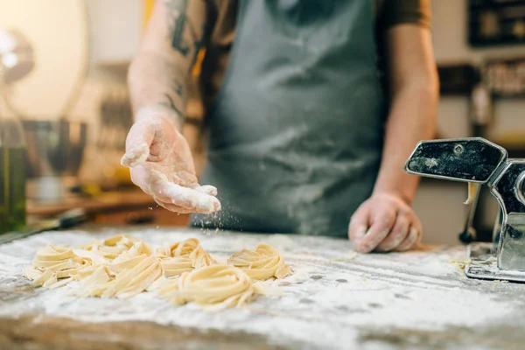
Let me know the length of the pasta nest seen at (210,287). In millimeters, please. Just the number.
110

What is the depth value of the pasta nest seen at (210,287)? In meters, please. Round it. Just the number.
0.84

